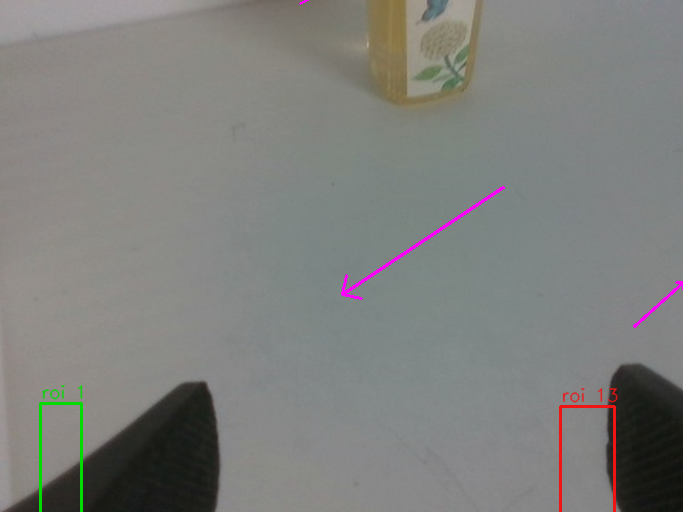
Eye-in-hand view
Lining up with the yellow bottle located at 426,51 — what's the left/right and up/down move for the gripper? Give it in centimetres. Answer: 1.3 cm right, 4.3 cm up
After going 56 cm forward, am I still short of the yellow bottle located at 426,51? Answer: no
